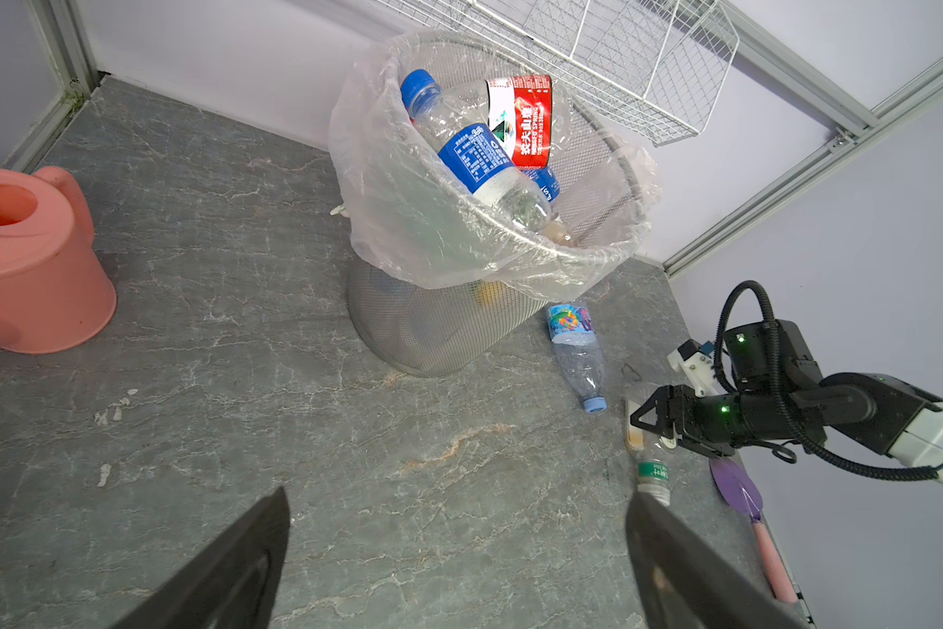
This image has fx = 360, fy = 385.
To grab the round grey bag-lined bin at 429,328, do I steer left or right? Left, judging by the image.
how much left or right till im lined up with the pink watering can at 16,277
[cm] For the pink watering can at 16,277: 31.0 cm left.
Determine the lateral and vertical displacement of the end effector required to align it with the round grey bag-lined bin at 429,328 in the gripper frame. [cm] The sideways and vertical offset from the gripper's axis to the round grey bag-lined bin at 429,328 is 1.8 cm left and 10.0 cm down.
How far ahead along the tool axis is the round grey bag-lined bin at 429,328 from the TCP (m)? Roughly 0.273 m.
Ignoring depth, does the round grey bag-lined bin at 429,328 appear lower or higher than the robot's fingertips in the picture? In the picture, the round grey bag-lined bin at 429,328 appears higher than the robot's fingertips.
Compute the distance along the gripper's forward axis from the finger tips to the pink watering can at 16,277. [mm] 182 mm more.
